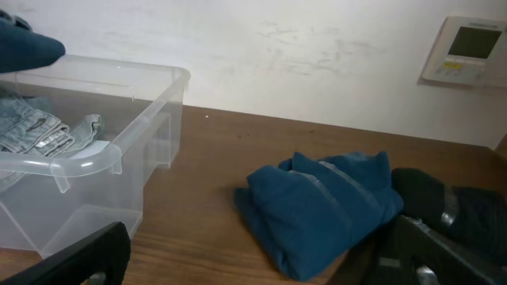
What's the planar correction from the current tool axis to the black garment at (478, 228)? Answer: 286 millimetres to the right, 163 millimetres down
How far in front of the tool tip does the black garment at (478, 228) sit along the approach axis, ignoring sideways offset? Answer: around 178 millimetres
